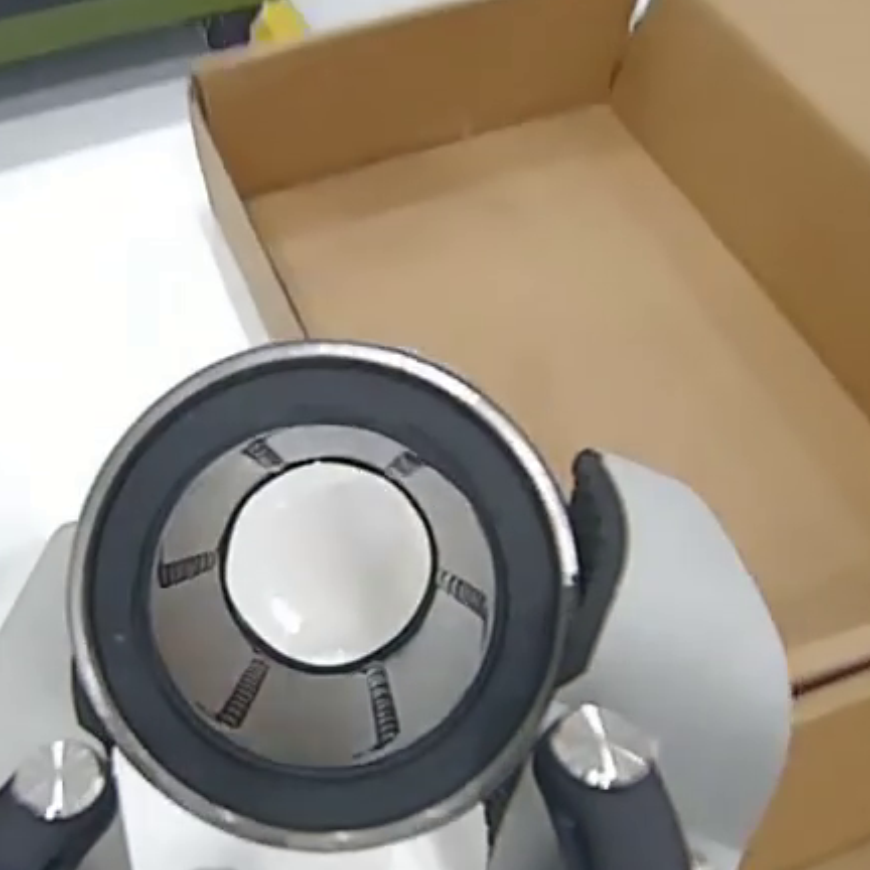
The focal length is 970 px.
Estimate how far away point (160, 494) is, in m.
0.100
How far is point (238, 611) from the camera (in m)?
0.104
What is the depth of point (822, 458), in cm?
34.6
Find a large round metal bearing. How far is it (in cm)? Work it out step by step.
Pixel: (325, 552)
Edges: (284, 845), (355, 346)
Apparent size = sqrt((355 - 284)^2 + (845 - 346)^2) = 504 px
Real size: about 5.0 cm
Distance = focal length * real size / apparent size = 970 * 5.0 / 504 = 9.6 cm
